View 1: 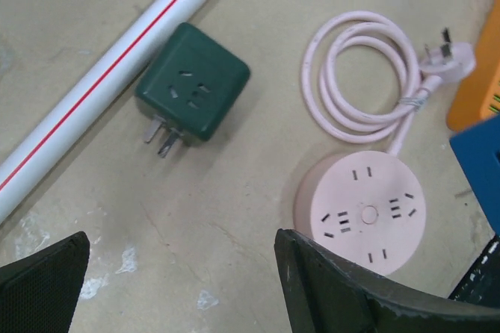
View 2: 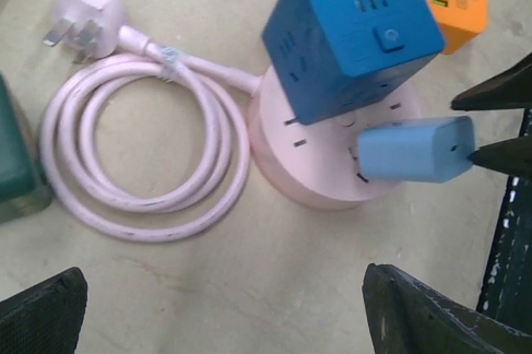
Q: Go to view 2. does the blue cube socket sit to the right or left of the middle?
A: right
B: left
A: A
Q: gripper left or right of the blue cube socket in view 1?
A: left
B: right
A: A
